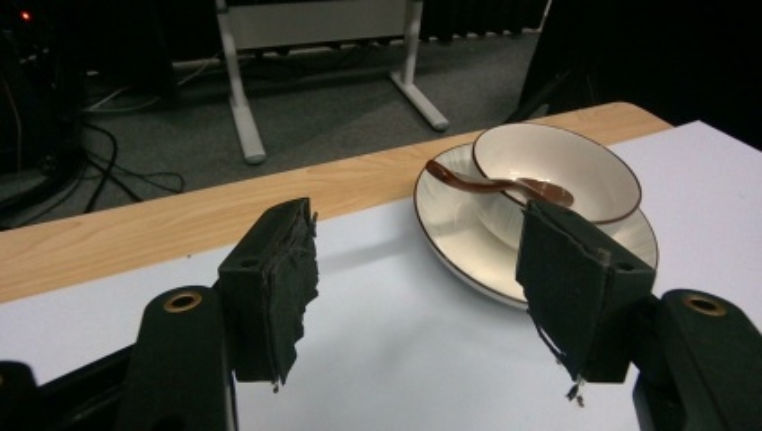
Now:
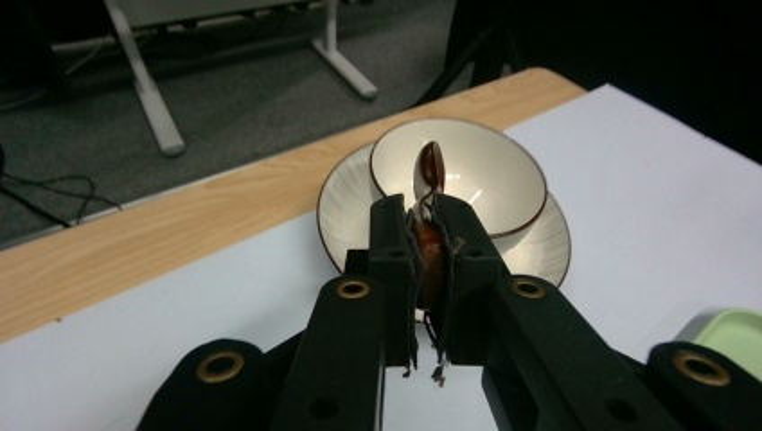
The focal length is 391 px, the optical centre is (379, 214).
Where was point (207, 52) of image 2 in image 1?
[294, 77]
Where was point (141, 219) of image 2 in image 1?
[253, 191]
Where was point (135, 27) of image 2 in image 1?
[240, 50]
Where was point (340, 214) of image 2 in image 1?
[431, 202]
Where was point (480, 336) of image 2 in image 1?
on the gripper
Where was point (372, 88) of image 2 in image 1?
[444, 121]
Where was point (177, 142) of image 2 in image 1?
[259, 152]
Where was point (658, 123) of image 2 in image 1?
[757, 160]
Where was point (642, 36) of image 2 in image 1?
[738, 85]
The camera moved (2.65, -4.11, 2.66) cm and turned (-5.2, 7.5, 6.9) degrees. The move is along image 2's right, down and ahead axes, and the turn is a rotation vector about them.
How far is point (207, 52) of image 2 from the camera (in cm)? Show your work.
Same point in image 1: (294, 77)
Lens distortion: small
With the camera's turn undone = (294, 77) rotated by (5.2, -7.5, -6.9) degrees = (215, 44)
Shift in x = 215 - 207 = 8 px, too small to triangulate
Depth: about 166.3 cm
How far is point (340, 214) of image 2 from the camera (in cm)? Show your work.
Same point in image 1: (431, 202)
Lens distortion: small
With the camera's turn undone = (431, 202) rotated by (5.2, -7.5, -6.9) degrees = (376, 163)
Shift in y = 163 - 214 = -51 px
Pixels from centre = 163 - 214 = -51 px
Depth = (focal length * move down - pixels from centre * move ahead) / shift = (391 * (-4.11) - (-51) * 2.66) / (-51) = (-1607.01 - (-135.66)) / (-51) = -1471.35 / (-51) = 28.8 cm
